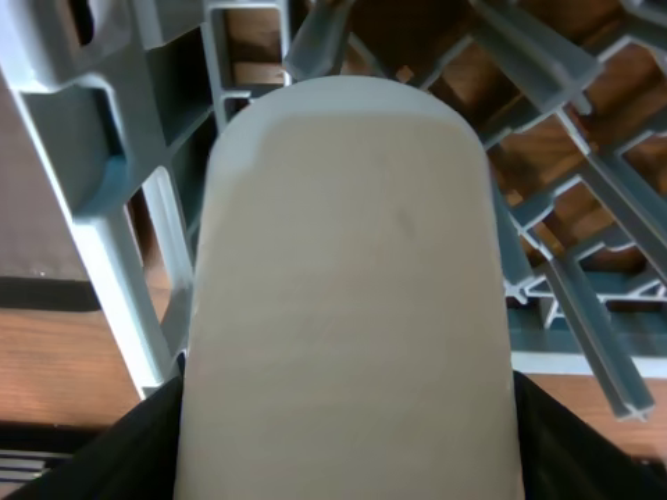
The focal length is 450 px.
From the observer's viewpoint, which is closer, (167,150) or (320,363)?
(320,363)

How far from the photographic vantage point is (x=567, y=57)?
0.095 meters

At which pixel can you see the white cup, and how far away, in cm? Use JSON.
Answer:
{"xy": [349, 278], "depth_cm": 7.7}

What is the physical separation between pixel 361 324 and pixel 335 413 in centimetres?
1.4

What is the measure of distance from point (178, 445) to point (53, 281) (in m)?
0.223

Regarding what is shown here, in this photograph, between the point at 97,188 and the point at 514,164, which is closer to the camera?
the point at 97,188

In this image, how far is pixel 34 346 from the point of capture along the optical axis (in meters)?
0.295

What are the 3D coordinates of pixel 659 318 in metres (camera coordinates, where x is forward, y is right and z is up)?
(0.238, 0.175, -0.037)

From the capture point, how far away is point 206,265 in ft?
0.287

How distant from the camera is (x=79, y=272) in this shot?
0.818 feet

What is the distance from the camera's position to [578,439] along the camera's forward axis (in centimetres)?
6.5

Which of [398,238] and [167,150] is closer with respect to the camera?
[398,238]

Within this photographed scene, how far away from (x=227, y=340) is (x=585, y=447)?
57 mm

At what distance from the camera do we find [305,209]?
8.0 centimetres

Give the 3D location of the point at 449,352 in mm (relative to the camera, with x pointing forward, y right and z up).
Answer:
(76, 20, -17)

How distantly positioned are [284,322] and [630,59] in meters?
0.172

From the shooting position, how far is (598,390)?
290mm

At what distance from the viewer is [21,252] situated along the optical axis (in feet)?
0.796
